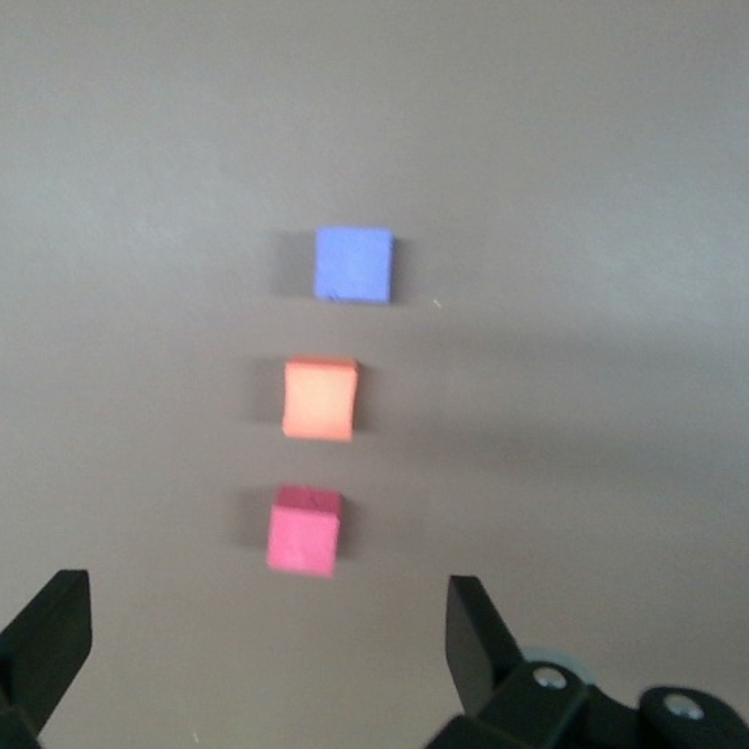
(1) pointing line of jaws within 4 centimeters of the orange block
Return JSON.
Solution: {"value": true}
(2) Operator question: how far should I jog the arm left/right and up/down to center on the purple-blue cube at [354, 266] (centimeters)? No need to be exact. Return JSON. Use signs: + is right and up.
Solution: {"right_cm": 5, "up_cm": 13}
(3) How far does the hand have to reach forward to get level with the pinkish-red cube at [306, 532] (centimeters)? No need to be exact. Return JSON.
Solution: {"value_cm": 38}
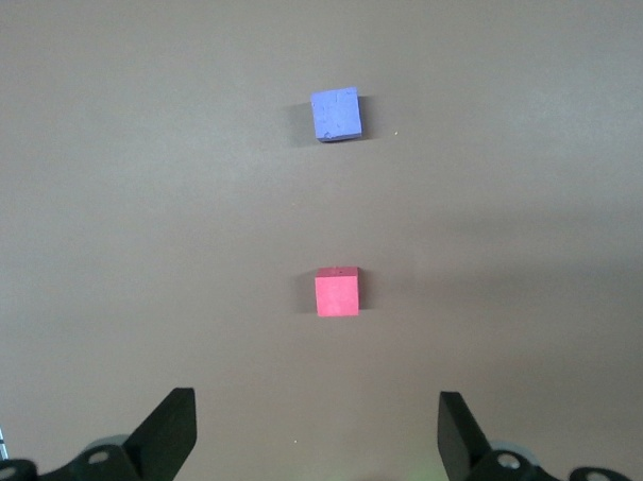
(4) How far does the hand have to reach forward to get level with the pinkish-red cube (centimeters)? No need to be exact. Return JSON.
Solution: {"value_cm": 43}
